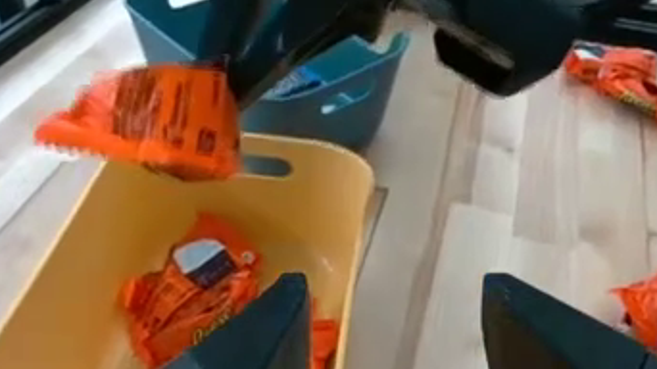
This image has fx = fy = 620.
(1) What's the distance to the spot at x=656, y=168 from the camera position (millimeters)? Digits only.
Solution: 470
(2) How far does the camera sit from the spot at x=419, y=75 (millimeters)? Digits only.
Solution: 558
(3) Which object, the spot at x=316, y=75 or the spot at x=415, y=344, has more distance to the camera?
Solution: spot at x=316, y=75
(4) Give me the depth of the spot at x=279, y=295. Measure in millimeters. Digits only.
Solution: 95
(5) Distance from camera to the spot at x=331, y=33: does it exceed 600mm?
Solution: No.
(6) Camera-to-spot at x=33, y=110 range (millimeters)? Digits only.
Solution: 499
